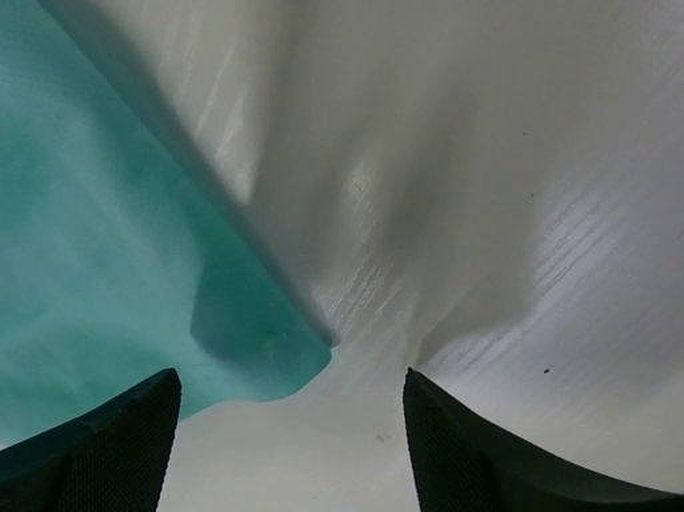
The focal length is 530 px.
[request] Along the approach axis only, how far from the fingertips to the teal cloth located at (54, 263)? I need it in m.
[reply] Roughly 0.032 meters.
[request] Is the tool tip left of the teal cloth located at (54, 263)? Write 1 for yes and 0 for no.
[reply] 0
